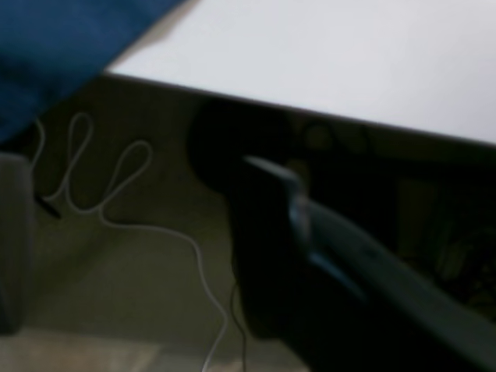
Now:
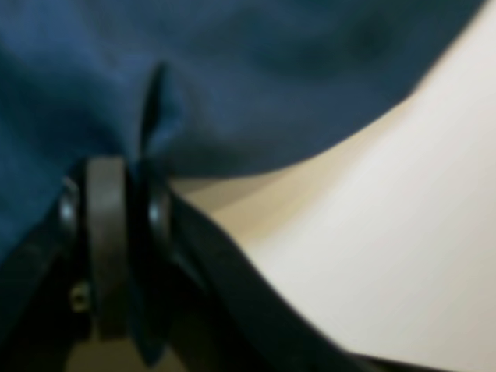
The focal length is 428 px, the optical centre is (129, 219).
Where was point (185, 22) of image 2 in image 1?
out of view
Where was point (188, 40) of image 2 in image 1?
out of view
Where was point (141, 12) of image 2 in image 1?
out of view
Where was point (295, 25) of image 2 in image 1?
out of view
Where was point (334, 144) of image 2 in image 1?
out of view
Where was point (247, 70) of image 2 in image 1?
out of view
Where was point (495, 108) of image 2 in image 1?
out of view
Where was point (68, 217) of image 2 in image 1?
moved
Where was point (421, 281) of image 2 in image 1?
[444, 46]
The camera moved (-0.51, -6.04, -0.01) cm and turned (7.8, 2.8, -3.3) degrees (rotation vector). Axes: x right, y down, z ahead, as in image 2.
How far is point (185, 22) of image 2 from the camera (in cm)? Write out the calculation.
In image 1: out of view, so can't triangulate
Depth ≈ 14.3 cm
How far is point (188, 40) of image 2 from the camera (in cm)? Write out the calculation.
In image 1: out of view, so can't triangulate
Depth ≈ 14.3 cm
